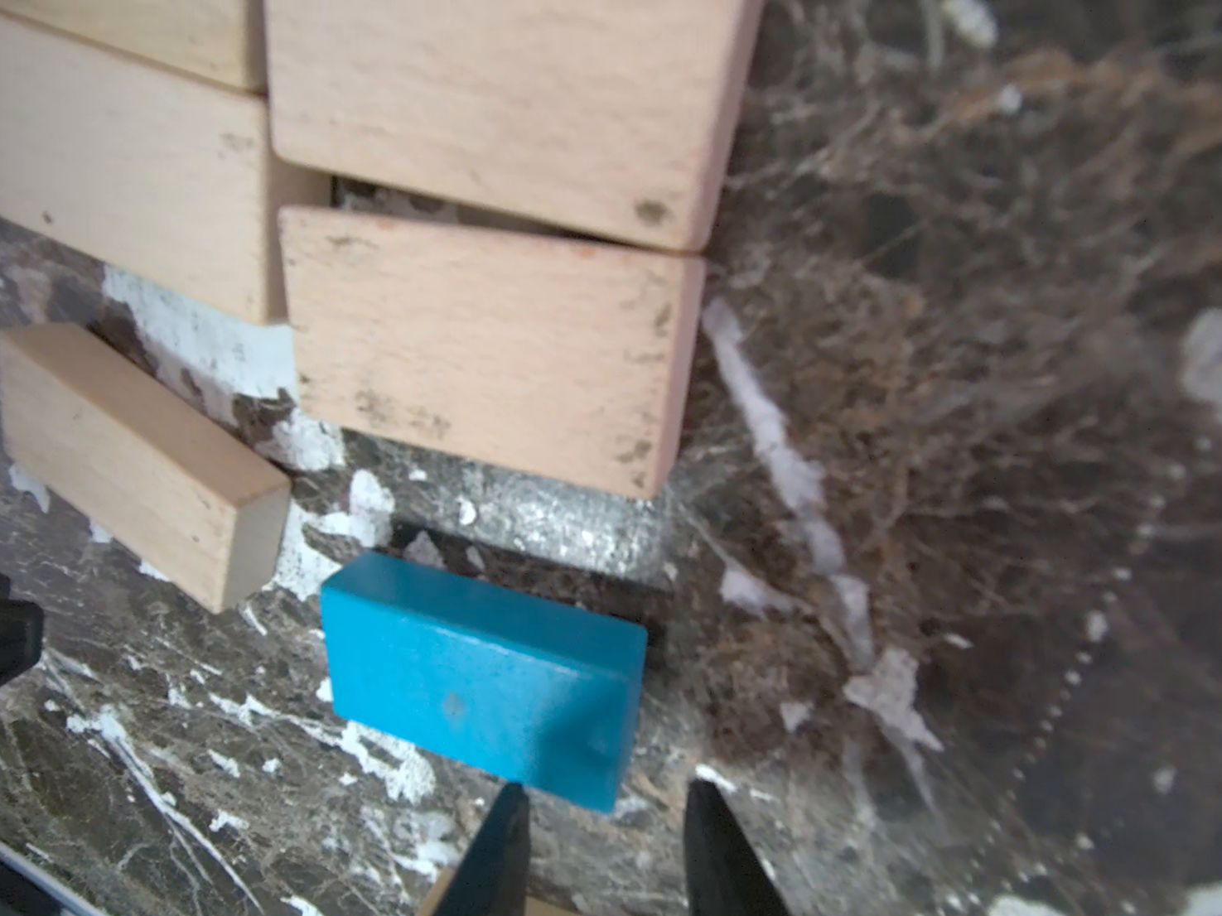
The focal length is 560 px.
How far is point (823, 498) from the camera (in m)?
0.084
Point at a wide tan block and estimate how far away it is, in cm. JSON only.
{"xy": [108, 440], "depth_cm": 11.0}
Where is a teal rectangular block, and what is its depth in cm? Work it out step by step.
Pixel: (490, 674)
Edge pixels: (325, 636), (636, 723)
Size in the image = √((636 − 325)² + (723 − 636)²) = 323 px
Physical size ≈ 6.1 cm
Depth = focal length × physical size ÷ size in the image = 560 × 6.1 ÷ 323 = 10.6 cm
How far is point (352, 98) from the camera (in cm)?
7.1
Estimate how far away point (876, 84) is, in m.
0.066
